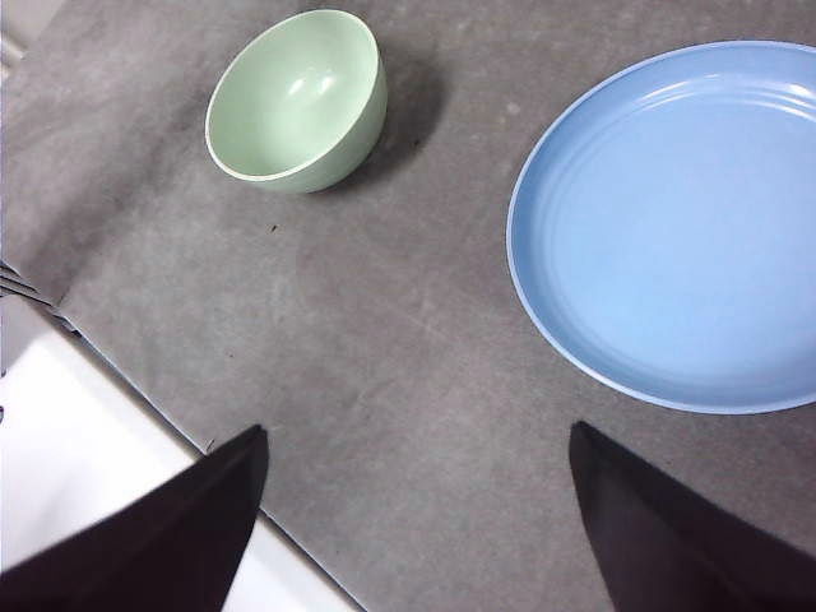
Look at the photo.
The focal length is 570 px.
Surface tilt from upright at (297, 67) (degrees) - 30 degrees
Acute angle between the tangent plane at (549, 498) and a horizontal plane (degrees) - 0 degrees
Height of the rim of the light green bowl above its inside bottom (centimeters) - 5.5 cm
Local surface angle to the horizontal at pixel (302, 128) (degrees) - 12 degrees
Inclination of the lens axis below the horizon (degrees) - 59 degrees
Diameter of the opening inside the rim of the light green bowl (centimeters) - 13.3 cm
